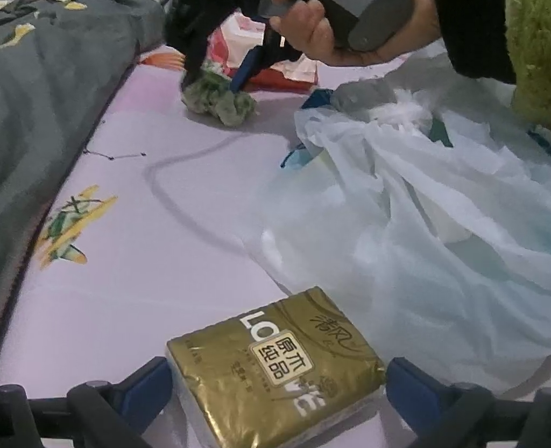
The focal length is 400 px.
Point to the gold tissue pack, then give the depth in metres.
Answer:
(276, 376), 0.133 metres

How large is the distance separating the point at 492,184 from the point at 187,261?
6.17 inches

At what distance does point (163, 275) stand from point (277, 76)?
0.955 feet

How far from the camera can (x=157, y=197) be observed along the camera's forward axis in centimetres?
25.2

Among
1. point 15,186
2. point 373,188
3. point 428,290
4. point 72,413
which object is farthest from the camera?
point 15,186

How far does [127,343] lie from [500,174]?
181 millimetres

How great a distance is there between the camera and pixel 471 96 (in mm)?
202

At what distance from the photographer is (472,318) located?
14.8 centimetres

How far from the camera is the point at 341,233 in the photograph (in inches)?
7.47

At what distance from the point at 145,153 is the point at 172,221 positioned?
8.1cm

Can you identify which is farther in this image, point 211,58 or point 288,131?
point 211,58

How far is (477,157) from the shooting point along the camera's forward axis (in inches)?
6.37

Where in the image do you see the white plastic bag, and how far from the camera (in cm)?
(437, 225), 16.2 cm

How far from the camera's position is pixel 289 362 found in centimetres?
13.8

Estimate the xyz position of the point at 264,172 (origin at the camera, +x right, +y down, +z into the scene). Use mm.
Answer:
(-8, -39, 302)

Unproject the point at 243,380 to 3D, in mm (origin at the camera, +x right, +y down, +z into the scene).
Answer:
(-11, 53, 130)

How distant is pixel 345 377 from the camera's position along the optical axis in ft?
0.448

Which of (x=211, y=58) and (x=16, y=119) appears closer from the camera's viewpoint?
(x=16, y=119)

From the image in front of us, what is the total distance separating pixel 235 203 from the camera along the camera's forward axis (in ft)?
0.861
